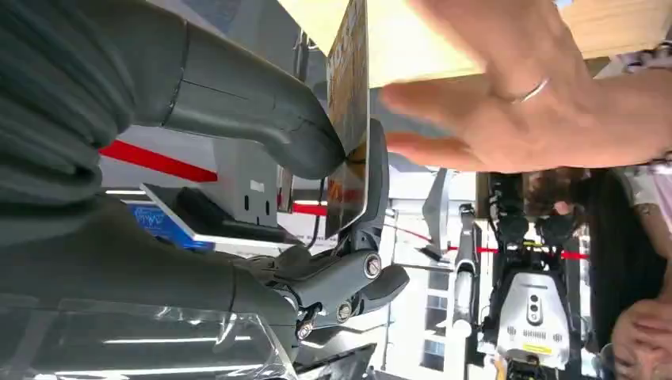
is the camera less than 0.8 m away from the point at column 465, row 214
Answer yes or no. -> No.
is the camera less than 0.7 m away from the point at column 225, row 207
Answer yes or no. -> No.
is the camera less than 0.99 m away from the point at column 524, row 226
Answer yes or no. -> No.
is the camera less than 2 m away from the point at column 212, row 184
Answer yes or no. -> Yes.
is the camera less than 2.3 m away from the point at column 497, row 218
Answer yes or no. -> Yes.
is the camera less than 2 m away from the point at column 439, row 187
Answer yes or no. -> No.
